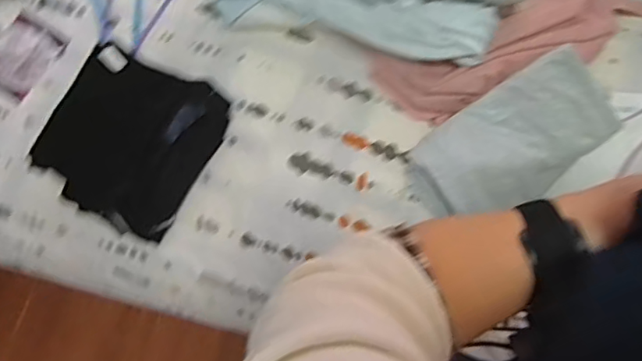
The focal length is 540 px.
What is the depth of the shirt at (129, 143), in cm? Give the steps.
Edges: (206, 82), (115, 229)
Actual size ≈ 22.1 cm
Size in pixels = sqrt((206 - 115)^2 + (229 - 82)^2) = 173 px
Distance from the camera = focal length * actual size / size in pixels = 540 * 22.1 / 173 = 69.0 cm
